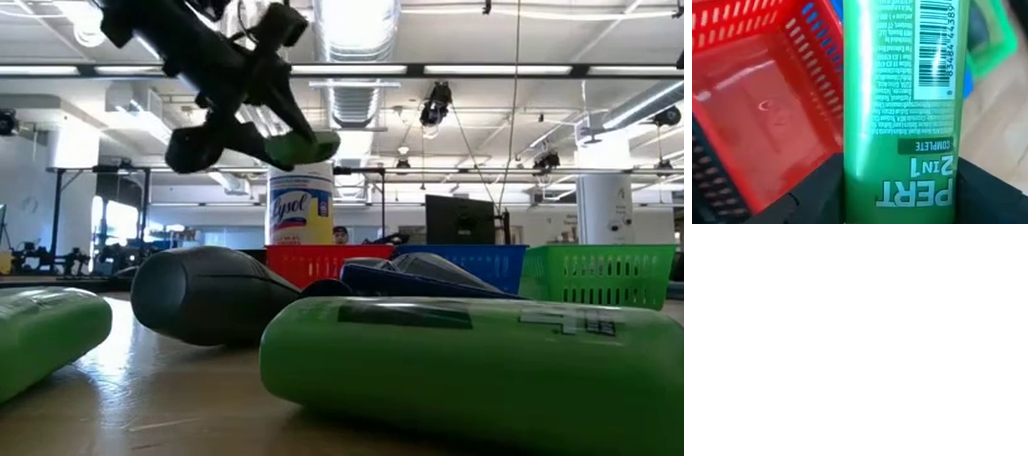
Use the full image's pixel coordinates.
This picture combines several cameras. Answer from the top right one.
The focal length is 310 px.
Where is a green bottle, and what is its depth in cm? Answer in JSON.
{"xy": [904, 92], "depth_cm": 7.6}
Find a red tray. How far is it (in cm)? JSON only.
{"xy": [744, 82], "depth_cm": 22.7}
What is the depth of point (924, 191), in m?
0.080
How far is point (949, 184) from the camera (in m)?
0.083
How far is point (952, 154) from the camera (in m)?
0.083
